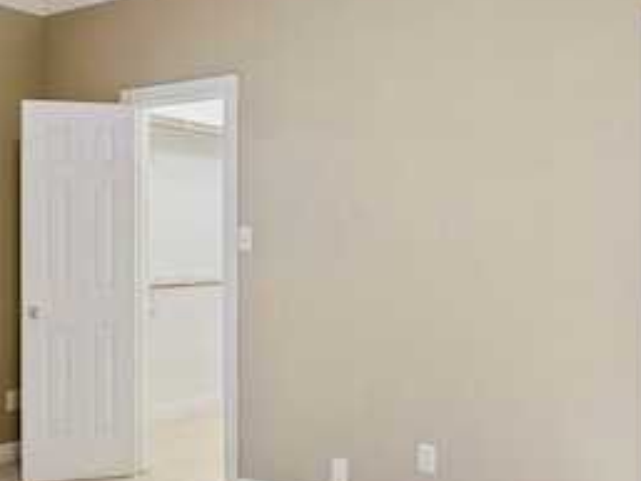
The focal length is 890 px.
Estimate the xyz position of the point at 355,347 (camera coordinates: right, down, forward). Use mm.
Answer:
(149, 486, 4024)

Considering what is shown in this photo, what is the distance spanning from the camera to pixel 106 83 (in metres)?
4.89

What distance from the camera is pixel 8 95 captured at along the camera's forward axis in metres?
4.89

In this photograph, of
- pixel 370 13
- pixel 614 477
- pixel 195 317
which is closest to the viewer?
pixel 614 477

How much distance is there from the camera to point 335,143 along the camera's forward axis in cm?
411

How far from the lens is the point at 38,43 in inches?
202

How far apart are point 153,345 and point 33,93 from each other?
2.10 meters

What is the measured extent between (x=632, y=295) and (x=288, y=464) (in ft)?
5.61

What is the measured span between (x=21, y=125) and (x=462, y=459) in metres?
2.89

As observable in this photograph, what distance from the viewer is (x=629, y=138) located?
3453 mm

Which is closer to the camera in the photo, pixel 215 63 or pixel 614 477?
pixel 614 477

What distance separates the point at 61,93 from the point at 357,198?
81.1 inches

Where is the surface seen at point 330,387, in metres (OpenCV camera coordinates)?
(0.04, 0.68, 4.08)

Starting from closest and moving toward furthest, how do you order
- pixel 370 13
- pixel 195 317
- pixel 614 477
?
pixel 614 477 < pixel 370 13 < pixel 195 317

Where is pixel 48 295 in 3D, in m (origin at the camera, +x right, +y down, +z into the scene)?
(-1.43, 0.28, 4.51)

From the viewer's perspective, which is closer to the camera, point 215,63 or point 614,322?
point 614,322

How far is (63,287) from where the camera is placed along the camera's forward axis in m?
4.56

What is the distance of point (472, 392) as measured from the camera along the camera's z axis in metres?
3.73

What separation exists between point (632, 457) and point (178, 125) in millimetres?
4224

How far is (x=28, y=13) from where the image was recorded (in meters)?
5.05

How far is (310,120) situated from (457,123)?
2.33ft

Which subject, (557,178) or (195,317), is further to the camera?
(195,317)

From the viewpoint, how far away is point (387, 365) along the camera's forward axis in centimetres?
394
